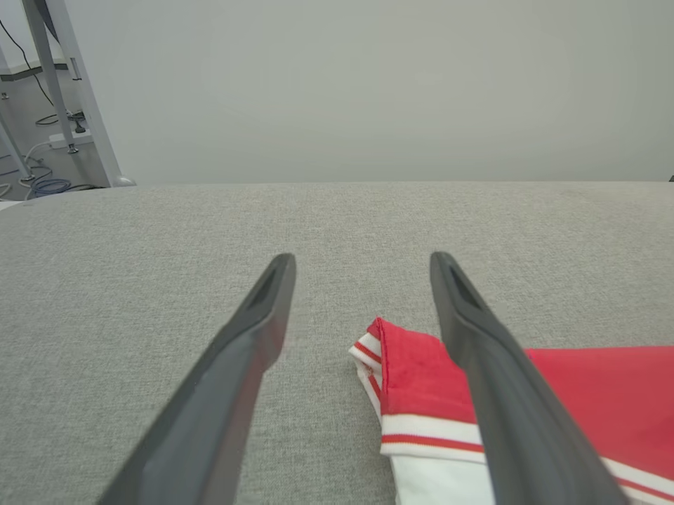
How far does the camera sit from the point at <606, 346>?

22.8 cm

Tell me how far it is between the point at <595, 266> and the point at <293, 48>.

51.4 cm

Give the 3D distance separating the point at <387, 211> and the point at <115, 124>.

54.8 cm

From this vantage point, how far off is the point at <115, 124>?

61.1 cm

